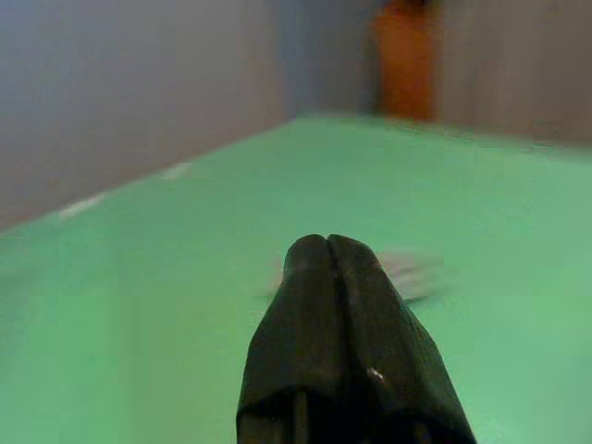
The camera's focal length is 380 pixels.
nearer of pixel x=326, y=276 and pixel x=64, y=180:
Pixel x=326, y=276
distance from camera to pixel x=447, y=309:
259 millimetres
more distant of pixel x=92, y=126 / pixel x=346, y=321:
Pixel x=92, y=126
